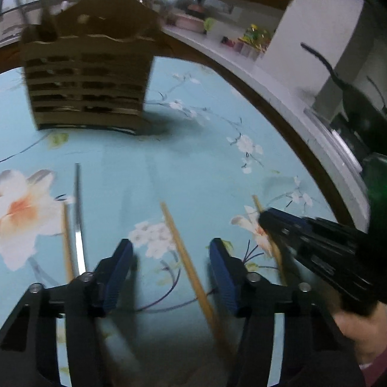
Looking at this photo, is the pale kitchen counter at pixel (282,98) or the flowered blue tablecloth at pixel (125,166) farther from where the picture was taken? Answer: the pale kitchen counter
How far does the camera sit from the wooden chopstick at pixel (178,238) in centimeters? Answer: 15.3 centimetres
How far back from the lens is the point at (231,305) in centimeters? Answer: 7.2 centimetres
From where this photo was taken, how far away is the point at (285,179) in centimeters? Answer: 26.4 centimetres
